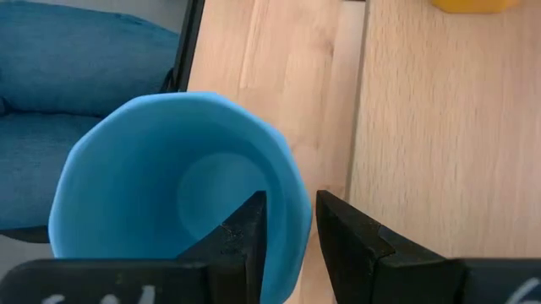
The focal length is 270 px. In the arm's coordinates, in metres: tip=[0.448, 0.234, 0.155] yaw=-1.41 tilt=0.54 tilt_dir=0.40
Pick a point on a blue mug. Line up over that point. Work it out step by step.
Blue mug: at (169, 186)
Where the gripper would land: (294, 201)
Offset right in the image: about -0.071 m
Offset up in the image: about 0.008 m
Image right, in the arm's axes = (cos(yaw), sin(yaw)) = (cos(-1.41), sin(-1.41)) = (0.160, -0.987)
Image up, in the arm's axes = (-sin(yaw), cos(yaw)) = (0.987, 0.160)
Move = offset right * image right + offset up * image up = -0.071 * (0.160, -0.987) + 0.008 * (0.987, 0.160) = (-0.003, 0.071) m
Target = tip + move = (0.448, 0.234) + (-0.003, 0.071) = (0.445, 0.305) m
Length of the move = sqrt((-0.003)^2 + 0.071^2) = 0.071 m
Lined up before moving (within 0.02 m)? 0.071 >= 0.02, so no
